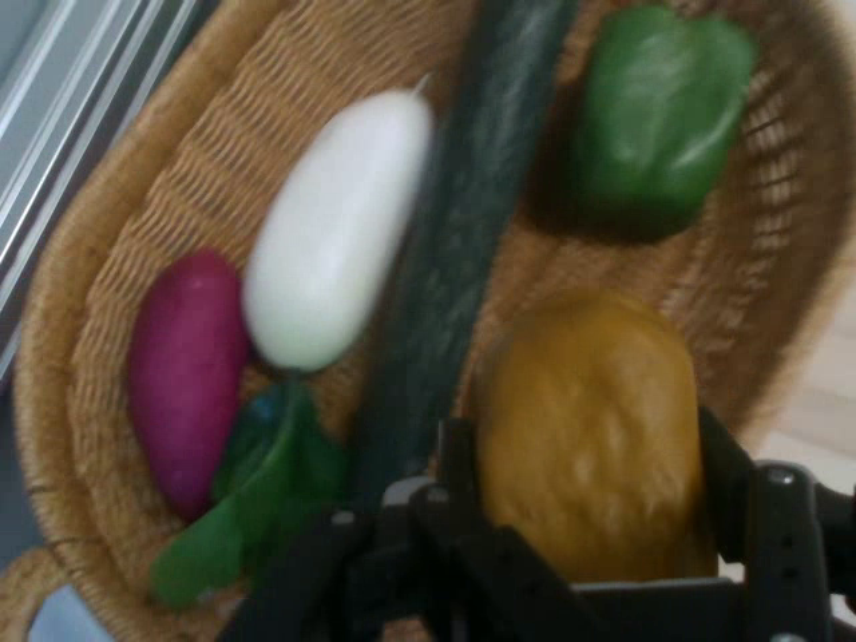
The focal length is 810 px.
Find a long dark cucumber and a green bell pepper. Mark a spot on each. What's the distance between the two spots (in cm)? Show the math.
Long dark cucumber: at (454, 253), depth ≈ 33.0 cm
Green bell pepper: at (662, 114), depth ≈ 31.0 cm
Difference across the image ≈ 9.4 cm
Depth difference = 33.0 - 31.0 = 2.0 cm
Distance = √(difference across the image² + depth difference²) = √(9.4² + 2.0²) = 9.6 cm
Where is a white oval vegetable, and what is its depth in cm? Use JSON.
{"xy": [336, 234], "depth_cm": 33.8}
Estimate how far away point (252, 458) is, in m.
0.328
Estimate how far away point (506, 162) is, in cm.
33.1
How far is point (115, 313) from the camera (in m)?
0.365
